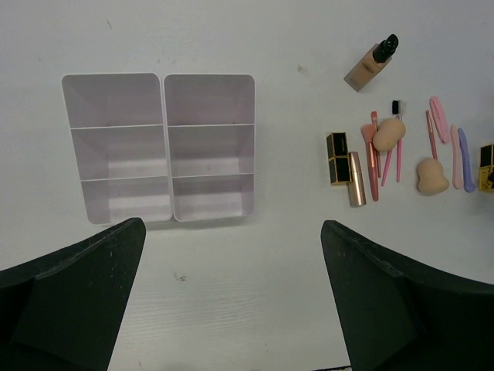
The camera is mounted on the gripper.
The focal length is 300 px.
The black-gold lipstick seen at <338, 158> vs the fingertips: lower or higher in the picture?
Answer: higher
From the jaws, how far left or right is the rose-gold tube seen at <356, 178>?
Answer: right 16.6 cm
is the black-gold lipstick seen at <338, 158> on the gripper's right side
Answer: yep
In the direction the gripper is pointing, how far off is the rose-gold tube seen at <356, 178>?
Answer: 20.6 cm
